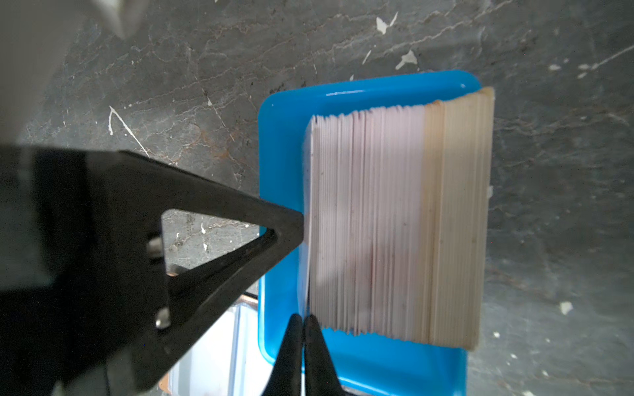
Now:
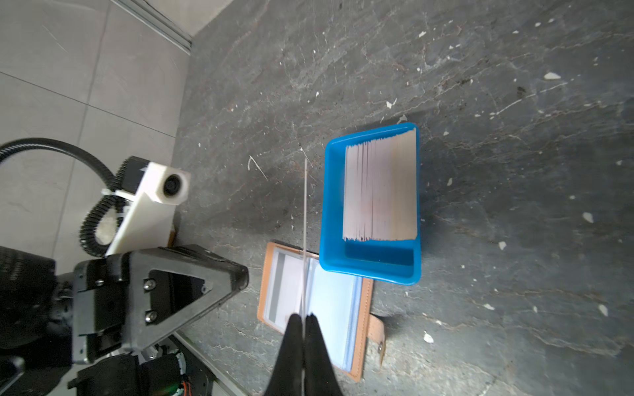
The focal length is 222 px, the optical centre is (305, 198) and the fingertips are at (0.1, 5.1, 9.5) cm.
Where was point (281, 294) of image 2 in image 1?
[195, 363]
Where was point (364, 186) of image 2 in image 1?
[357, 218]
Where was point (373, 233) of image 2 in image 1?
[374, 326]
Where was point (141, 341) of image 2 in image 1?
out of view
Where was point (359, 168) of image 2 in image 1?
[346, 173]
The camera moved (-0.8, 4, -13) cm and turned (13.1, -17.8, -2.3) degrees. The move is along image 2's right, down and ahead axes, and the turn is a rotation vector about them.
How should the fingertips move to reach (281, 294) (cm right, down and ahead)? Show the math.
In image 1: (195, 363)
Lens distortion: small
Corrected for the turn = (195, 363) rotated by (-13.1, 17.8, 2.3) degrees = (250, 428)
Parallax in y = 428 − 294 = 134 px
Pixels from centre = 428 − 198 = 230 px
Depth = (focal length × move down − pixels from centre × move ahead) ÷ parallax = (222 × 4 − 230 × (-13)) ÷ 134 = (888 − (-2990)) ÷ 134 = 3878 ÷ 134 = 28.9 cm
Right of the camera ≈ -3.1 cm
Down from the camera ≈ 11.7 cm
From the fingertips = (right, down, depth) − fingertips = (-3.1, 11.7, 28.9) − (0.1, 5.1, 9.5) = (-3.2, 6.6, 19.4) cm
Between the fingers? no
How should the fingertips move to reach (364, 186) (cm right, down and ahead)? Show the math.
In image 1: (357, 218)
Lens distortion: small
Corrected for the turn = (357, 218) rotated by (-13.1, 17.8, 2.3) degrees = (442, 282)
Parallax in y = 282 − 186 = 96 px
Pixels from centre = 282 − 198 = 84 px
Depth = (focal length × move down − pixels from centre × move ahead) ÷ parallax = (222 × 4 − 84 × (-13)) ÷ 96 = (888 − (-1092)) ÷ 96 = 1980 ÷ 96 = 20.6 cm
Right of the camera = (x − centre x) × depth ÷ focal length = (364 − 305) × 20.6 ÷ 222 = 5.5 cm
Down from the camera = (y − centre y) × depth ÷ focal length = (186 − 198) × 20.6 ÷ 222 = -1.1 cm
From the fingertips = (right, down, depth) − fingertips = (5.5, -1.1, 20.6) − (0.1, 5.1, 9.5) = (5.4, -6.2, 11.1) cm
Between the fingers? no
